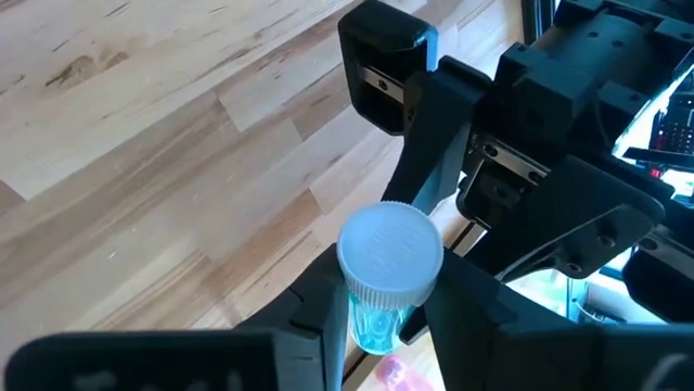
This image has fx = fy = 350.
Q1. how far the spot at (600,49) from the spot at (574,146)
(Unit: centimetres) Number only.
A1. 4.9

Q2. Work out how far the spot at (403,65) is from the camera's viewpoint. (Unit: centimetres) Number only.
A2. 16.4

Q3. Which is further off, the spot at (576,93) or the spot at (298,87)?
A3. spot at (298,87)

